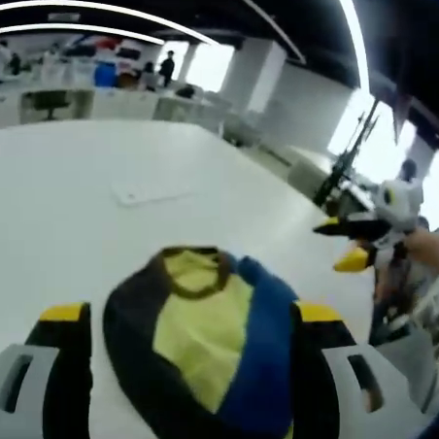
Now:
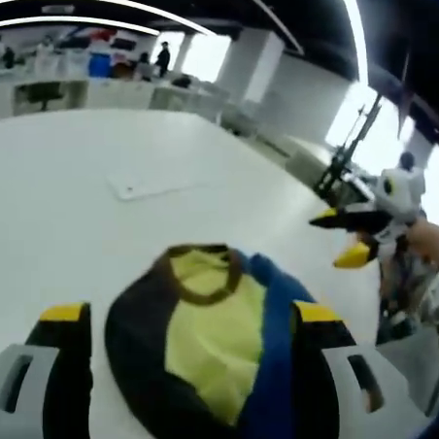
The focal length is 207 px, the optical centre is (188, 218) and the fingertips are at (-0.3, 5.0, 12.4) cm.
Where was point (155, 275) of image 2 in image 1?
[150, 271]
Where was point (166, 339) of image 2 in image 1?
[156, 326]
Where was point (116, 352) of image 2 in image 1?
[112, 337]
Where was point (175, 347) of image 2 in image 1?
[164, 334]
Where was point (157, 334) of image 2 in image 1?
[149, 322]
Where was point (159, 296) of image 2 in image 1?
[153, 290]
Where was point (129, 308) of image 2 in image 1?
[125, 298]
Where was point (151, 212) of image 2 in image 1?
[151, 216]
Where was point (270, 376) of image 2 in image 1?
[252, 367]
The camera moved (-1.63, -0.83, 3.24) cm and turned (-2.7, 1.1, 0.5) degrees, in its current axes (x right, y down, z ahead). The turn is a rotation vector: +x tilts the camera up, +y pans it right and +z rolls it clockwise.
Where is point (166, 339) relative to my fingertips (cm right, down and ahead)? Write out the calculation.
Match in image 1: (156, 326)
Lens distortion: too large to triangulate
Depth: about 17.6 cm
Right of the camera: about -2.1 cm
Down from the camera: about 11.8 cm
From the fingertips = (right, down, depth) - fingertips = (-2.1, 11.8, 17.6) - (-0.3, 5.0, 12.4) = (-1.8, 6.8, 5.2) cm
Between the fingers? no
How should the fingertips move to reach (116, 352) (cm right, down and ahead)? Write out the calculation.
Match in image 1: (112, 337)
Lens distortion: too large to triangulate
Depth: about 15.1 cm
Right of the camera: about -6.6 cm
Down from the camera: about 12.2 cm
From the fingertips = (right, down, depth) - fingertips = (-6.6, 12.2, 15.1) - (-0.3, 5.0, 12.4) = (-6.3, 7.2, 2.7) cm
Between the fingers? no
